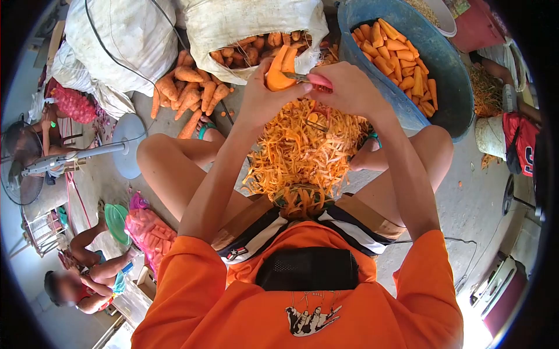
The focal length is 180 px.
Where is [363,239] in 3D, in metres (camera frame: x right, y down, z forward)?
(0.204, 0.144, 0.348)

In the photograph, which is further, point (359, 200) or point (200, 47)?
point (200, 47)

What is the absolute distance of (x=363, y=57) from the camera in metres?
0.40

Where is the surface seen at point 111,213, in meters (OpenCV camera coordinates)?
(-1.269, 0.301, 0.956)

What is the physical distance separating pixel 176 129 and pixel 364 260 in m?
0.97

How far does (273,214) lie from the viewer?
1.513 ft

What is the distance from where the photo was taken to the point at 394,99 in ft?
1.62

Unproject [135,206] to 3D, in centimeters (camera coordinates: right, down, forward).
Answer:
(-86.9, 19.8, 88.6)

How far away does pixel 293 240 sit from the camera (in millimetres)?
370

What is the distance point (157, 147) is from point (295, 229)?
34.4cm

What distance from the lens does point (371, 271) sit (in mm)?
328

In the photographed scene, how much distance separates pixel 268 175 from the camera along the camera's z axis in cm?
77.4

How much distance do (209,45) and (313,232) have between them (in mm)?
684

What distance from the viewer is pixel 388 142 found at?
9.56 inches

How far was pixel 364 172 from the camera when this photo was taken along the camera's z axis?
2.508 ft

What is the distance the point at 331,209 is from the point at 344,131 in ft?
1.13

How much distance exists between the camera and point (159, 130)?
0.83 meters

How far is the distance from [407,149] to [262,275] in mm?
362

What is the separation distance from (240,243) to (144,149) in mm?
289
